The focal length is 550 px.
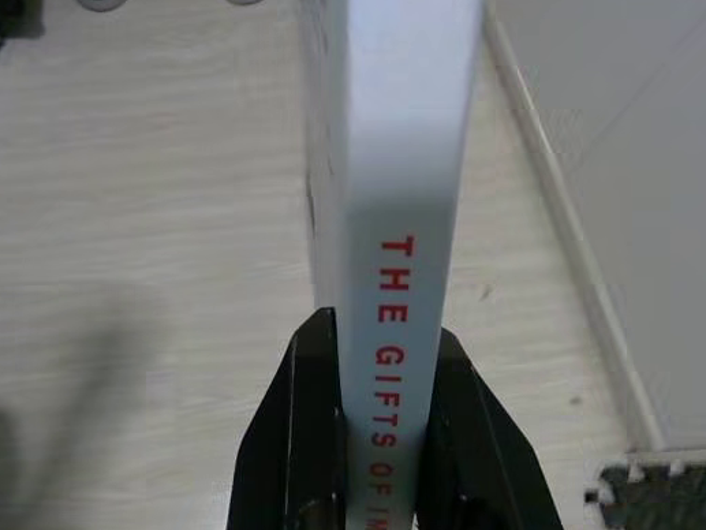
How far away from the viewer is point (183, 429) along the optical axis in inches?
29.38

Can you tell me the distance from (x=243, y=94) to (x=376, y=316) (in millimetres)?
915

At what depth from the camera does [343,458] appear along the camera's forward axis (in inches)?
2.57

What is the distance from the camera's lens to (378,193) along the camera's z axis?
0.06 metres

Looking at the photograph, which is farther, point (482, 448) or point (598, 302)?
point (598, 302)

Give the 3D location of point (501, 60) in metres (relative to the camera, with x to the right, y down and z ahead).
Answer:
(0.247, -0.339, 0.932)

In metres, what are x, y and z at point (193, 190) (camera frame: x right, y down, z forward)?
(-0.249, -0.115, 0.853)

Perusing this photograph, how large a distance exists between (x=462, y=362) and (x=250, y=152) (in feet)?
2.74

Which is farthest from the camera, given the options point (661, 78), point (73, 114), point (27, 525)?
point (73, 114)

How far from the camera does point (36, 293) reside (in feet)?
2.65

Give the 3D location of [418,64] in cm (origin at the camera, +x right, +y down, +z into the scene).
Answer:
(0.7, -2.0, 5.6)

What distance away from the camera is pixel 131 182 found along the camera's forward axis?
0.86m

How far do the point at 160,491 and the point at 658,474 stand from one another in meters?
0.63

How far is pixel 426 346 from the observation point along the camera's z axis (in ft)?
0.21

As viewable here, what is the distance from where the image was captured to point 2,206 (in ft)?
2.78

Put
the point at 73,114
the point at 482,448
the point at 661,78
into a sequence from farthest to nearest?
the point at 73,114 > the point at 661,78 > the point at 482,448

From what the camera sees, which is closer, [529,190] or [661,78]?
[661,78]

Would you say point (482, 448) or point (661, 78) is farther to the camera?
point (661, 78)

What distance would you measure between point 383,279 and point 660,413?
0.78 metres

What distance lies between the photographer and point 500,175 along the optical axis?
86.6 centimetres

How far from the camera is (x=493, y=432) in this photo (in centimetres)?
7.1

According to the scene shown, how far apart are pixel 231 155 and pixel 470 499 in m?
0.86
